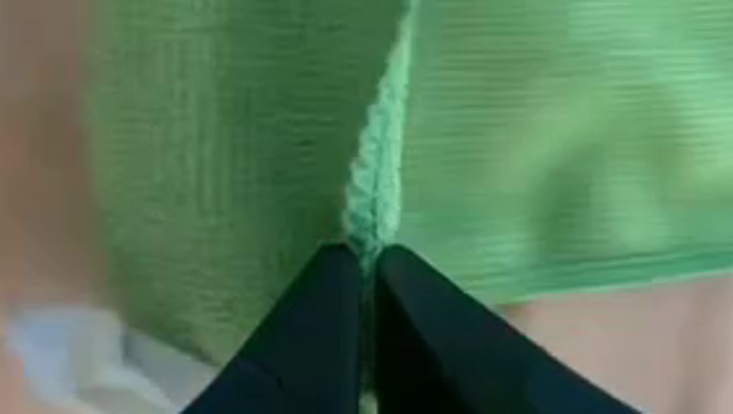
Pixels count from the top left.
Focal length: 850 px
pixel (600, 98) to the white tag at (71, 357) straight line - 96 mm.
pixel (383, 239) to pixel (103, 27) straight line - 55 mm.
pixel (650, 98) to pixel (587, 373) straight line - 50 mm.
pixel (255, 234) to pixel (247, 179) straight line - 9 mm.
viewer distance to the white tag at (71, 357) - 136 mm.
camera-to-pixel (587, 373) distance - 159 mm.
